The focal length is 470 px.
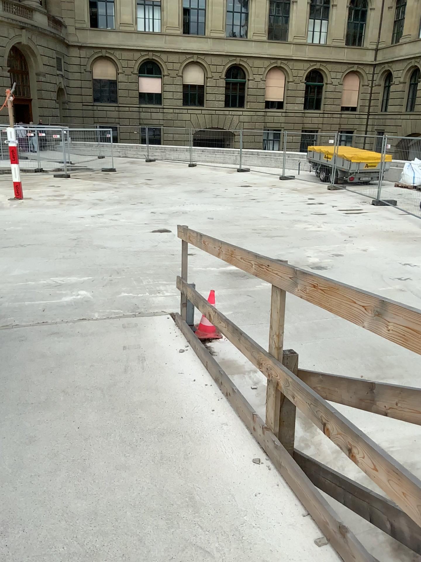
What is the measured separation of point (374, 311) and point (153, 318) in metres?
3.65

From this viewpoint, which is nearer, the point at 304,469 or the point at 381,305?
the point at 381,305

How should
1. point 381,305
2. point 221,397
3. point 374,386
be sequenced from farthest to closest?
point 221,397 > point 374,386 > point 381,305

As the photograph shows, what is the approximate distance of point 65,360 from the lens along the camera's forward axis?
3.94 metres

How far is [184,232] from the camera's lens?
3.99m

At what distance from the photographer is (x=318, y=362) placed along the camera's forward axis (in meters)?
4.47

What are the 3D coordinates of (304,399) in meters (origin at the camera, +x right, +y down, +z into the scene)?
(0.41, 0.53, 2.05)

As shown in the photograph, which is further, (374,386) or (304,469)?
(304,469)

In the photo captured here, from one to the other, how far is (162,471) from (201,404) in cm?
78

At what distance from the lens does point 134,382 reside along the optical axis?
3.50 m

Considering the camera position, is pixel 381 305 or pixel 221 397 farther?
pixel 221 397

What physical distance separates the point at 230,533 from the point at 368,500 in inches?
23.4

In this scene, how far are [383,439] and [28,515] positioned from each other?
2.51 m

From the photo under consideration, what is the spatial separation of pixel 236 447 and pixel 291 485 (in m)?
0.51

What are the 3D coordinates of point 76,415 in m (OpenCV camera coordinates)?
(-0.87, 0.87, 3.02)

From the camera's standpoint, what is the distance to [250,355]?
8.54ft

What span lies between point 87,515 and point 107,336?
248 cm

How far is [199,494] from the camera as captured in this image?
224cm

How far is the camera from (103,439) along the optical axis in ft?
8.95

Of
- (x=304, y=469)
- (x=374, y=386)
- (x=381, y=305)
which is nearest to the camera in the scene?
(x=381, y=305)

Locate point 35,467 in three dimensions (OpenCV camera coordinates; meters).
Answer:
(-0.93, 0.99, 2.46)

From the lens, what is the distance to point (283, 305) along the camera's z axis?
7.65 ft

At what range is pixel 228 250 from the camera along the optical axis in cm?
302
